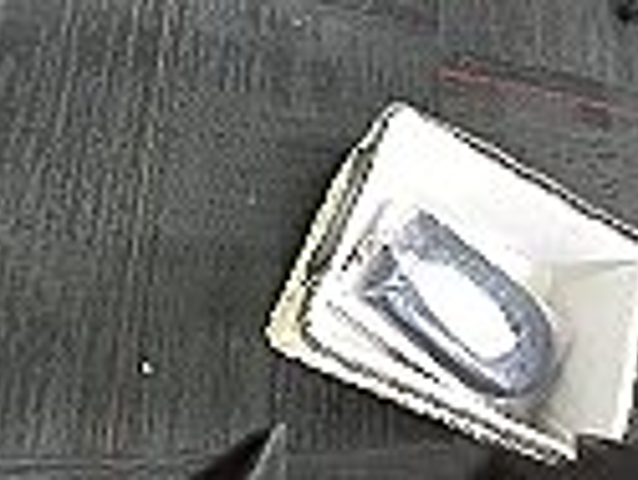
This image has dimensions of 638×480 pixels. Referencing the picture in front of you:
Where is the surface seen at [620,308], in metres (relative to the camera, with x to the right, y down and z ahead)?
(0.368, 0.084, 0.537)

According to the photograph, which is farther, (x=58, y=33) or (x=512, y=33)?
(x=512, y=33)

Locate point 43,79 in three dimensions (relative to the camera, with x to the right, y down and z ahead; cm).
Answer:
(-34.1, -20.0, 58.8)

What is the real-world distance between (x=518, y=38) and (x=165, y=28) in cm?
59.5

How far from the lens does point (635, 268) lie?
544 mm

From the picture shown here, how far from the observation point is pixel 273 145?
2.107 ft

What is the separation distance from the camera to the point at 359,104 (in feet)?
2.28

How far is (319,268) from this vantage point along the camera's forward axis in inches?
17.33

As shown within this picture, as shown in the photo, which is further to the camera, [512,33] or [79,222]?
[512,33]

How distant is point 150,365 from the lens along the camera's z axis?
0.54m

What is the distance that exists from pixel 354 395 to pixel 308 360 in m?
0.09

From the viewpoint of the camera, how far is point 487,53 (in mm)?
784

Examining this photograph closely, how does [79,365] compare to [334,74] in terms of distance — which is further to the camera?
[334,74]

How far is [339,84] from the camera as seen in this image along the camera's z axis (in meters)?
0.69

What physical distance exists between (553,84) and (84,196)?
2.550ft

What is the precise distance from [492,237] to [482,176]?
0.506 ft

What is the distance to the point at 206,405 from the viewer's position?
539 millimetres
